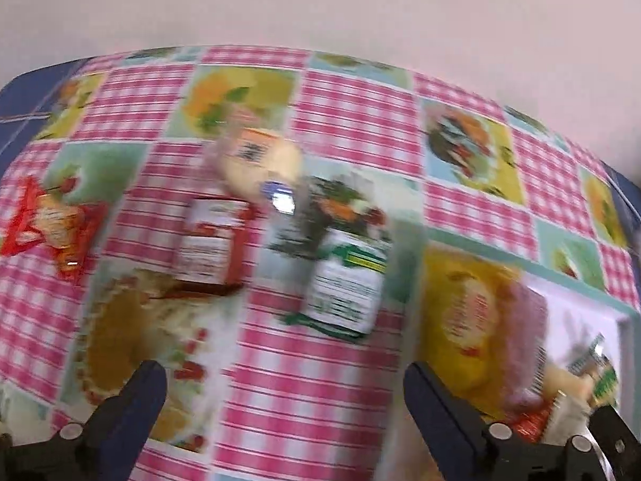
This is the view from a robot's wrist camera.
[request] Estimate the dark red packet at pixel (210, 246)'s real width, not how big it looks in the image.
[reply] about 4.5 cm
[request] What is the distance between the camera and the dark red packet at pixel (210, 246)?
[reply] about 20.0 cm
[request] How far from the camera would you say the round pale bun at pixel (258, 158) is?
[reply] about 20.7 cm
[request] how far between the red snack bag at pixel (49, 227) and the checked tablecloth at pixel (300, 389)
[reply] about 20.4 cm
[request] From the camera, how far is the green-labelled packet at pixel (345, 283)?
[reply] about 19.3 cm
